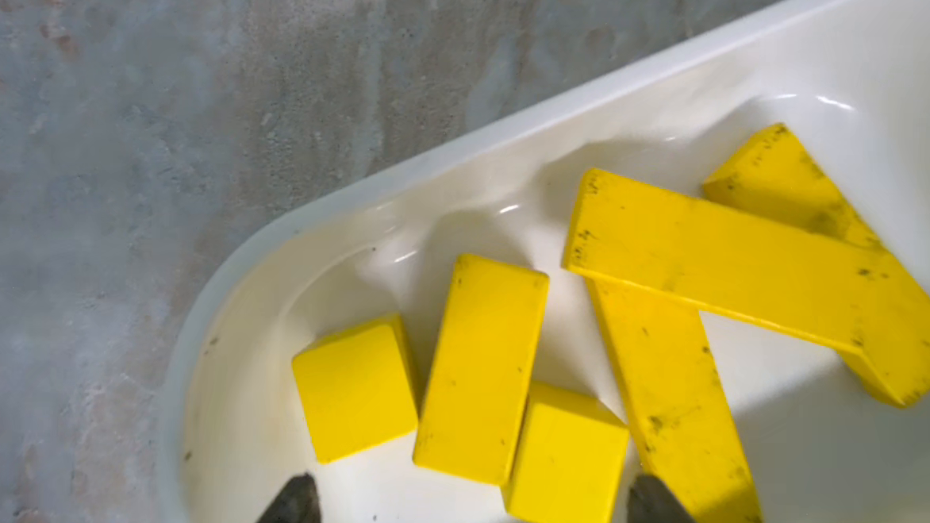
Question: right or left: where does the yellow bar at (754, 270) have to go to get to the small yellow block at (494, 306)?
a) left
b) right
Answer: a

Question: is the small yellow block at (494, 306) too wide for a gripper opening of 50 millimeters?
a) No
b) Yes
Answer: a

